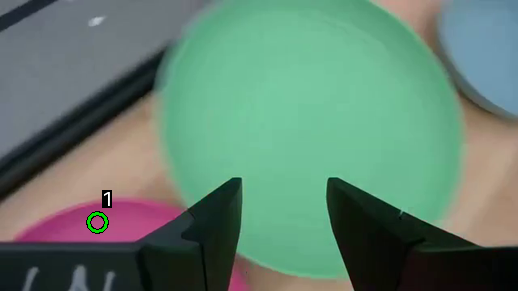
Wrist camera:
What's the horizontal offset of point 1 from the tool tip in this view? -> 13.4 centimeters left
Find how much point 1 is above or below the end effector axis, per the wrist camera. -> 6.4 centimeters down
